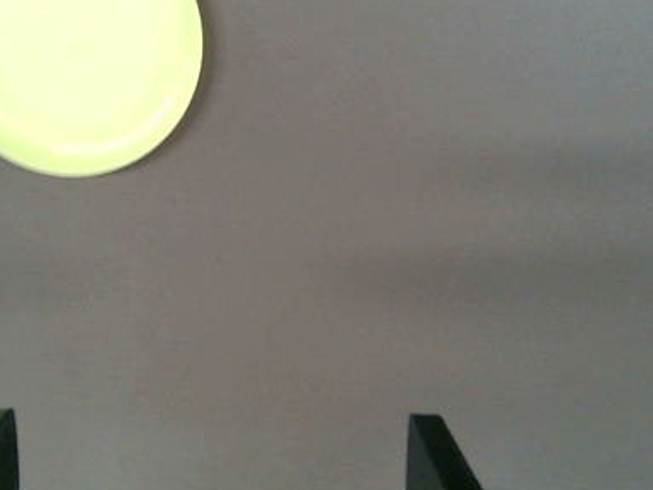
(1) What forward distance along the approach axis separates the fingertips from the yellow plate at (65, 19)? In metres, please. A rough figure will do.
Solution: 0.31 metres.
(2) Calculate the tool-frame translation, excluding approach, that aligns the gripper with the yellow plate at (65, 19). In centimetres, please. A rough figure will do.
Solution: Left by 12 centimetres, up by 14 centimetres.
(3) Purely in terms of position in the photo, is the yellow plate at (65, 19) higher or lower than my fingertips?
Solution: Higher.
